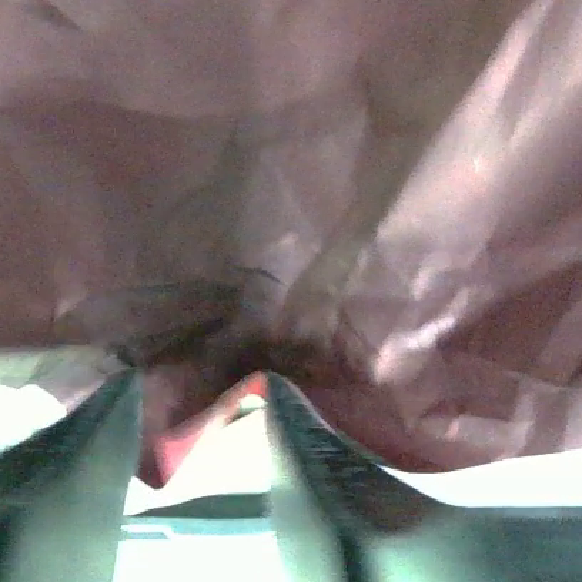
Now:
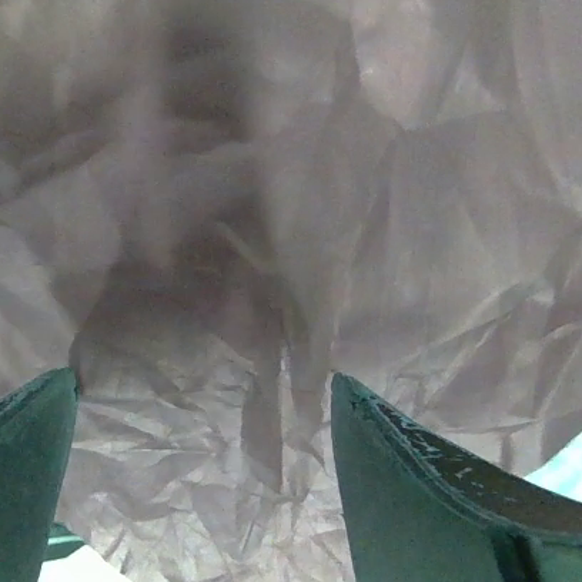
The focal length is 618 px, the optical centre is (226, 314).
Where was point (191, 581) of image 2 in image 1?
hidden
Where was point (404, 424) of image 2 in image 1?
on the gripper
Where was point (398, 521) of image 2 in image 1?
on the gripper
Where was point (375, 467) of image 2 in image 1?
on the gripper
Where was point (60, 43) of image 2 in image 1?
out of view
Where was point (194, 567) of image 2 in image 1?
hidden
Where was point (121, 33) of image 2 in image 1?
out of view
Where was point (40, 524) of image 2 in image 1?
on the gripper
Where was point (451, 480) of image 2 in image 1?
on the gripper
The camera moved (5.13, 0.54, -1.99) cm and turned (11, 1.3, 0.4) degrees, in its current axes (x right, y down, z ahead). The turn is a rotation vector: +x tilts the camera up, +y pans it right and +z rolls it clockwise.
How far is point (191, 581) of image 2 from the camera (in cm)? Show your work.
In image 1: hidden, so can't triangulate
Depth ≈ 18.5 cm
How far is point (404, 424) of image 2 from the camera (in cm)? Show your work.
In image 1: it moves with the camera, so can't triangulate
Depth ≈ 10.9 cm
